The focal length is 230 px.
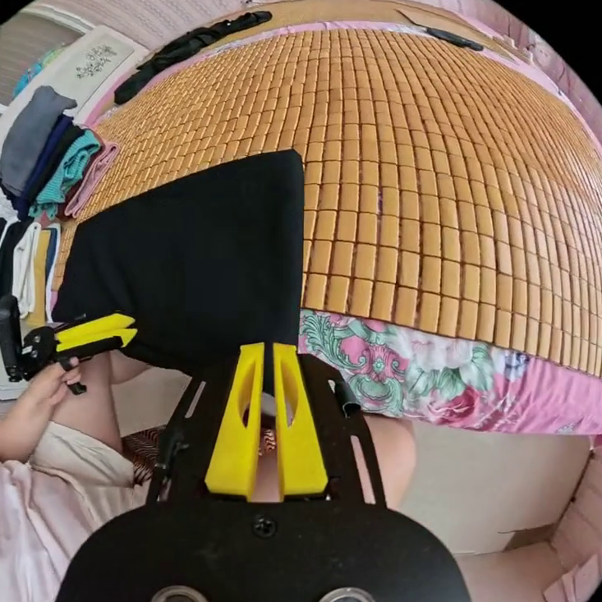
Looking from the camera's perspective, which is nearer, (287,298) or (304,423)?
(304,423)

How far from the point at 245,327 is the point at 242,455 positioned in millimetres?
194

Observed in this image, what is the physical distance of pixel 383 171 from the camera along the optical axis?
10.21 inches

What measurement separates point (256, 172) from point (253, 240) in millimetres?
100

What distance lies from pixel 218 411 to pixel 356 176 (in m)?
0.288

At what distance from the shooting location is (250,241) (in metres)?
0.259

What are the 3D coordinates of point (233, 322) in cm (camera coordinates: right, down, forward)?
(-7.5, 2.3, 24.8)

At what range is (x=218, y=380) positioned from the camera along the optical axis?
8.5cm

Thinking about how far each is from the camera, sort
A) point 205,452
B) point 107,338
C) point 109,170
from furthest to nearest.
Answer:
point 109,170 → point 107,338 → point 205,452

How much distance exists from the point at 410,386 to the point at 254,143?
1.288 ft

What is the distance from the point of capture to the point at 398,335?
0.747ft

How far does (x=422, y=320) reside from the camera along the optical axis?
0.733 ft

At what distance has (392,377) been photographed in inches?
8.83

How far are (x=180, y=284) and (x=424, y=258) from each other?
28.9 cm

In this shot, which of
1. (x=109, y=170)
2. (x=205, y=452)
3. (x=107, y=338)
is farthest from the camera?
(x=109, y=170)

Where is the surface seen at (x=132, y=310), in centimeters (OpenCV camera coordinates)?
(-24.7, 0.4, 28.3)

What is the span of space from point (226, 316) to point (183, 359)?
3.38 inches

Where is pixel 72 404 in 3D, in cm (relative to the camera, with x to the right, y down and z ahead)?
(-39.3, 16.1, 23.9)

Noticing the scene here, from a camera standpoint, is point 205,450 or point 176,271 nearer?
point 205,450

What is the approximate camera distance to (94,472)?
18.1 centimetres

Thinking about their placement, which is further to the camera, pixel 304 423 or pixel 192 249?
pixel 192 249

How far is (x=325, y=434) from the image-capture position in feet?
0.221

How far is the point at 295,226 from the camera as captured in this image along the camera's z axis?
251 mm
